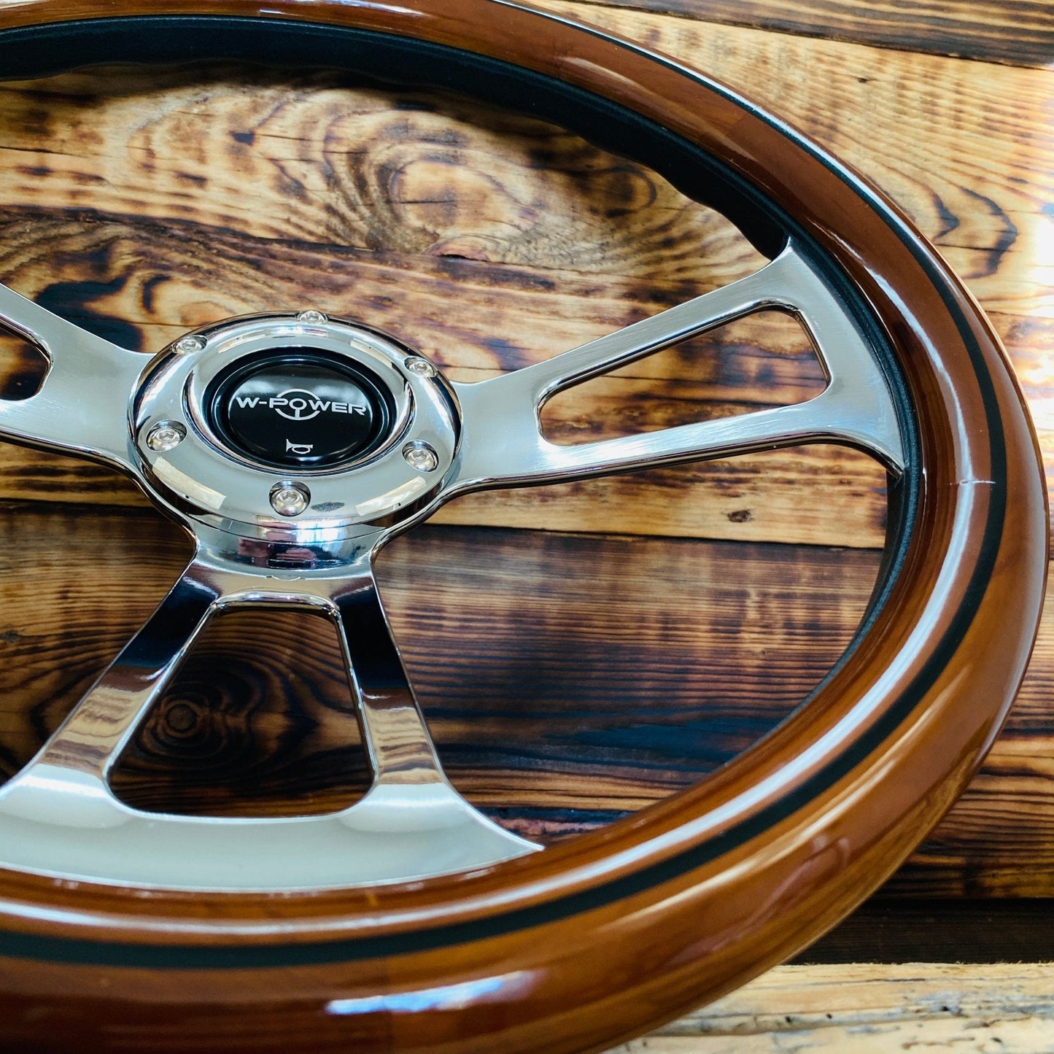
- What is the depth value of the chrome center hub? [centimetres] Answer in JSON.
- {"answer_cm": 40.8}
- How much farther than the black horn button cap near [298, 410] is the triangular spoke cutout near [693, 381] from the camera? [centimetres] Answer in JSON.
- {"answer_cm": 9.2}
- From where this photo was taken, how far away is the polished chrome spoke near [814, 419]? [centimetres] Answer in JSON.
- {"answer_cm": 41.1}
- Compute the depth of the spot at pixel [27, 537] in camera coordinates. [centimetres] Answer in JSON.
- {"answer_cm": 44.3}
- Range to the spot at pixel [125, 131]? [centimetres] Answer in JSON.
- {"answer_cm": 52.0}
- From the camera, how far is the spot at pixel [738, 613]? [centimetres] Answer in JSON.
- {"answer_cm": 46.2}
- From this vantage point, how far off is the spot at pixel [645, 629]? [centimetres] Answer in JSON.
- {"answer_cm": 45.2}
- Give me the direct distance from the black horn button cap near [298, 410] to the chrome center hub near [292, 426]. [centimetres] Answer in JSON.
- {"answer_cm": 0.5}
